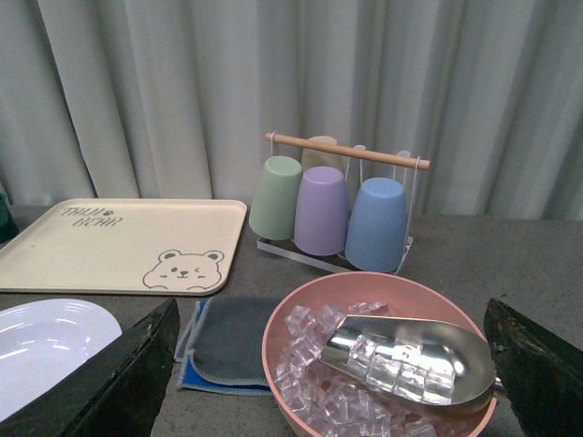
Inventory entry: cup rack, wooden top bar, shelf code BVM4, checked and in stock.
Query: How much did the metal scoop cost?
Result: I can't tell the scoop's price from a photo.
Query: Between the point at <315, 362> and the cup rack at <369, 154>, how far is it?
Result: 30.5 centimeters
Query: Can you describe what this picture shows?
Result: A dark tabletop in front of a grey curtain holds a pink bowl of clear ice-like cubes with a metal scoop, a rack of pastel cups, a cream board with a bear face, a folded cloth and a white plate.
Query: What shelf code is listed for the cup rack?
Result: The cup rack's shelf code is BVM4.
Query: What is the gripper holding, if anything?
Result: Nothing, its jaws are open.
